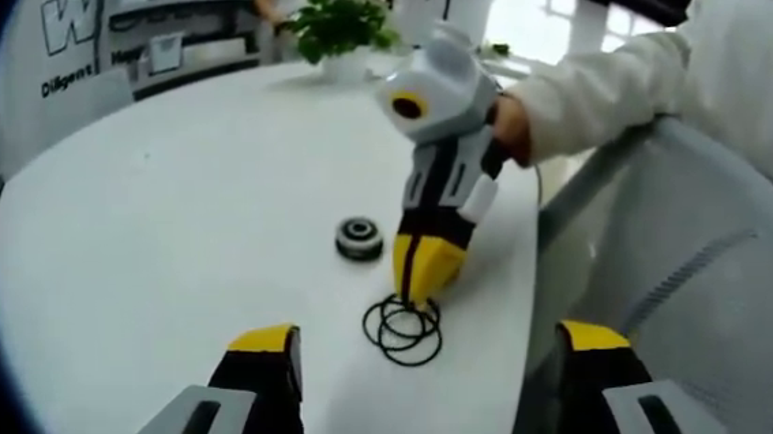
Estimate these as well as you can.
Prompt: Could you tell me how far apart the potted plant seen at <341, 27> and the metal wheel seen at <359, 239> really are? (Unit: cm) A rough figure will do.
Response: Around 72 cm, point to point.

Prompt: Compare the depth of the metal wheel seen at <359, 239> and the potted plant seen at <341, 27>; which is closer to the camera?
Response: The metal wheel is in front.

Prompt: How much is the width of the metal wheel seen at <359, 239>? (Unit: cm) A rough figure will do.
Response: About 4 cm, judging by the image.

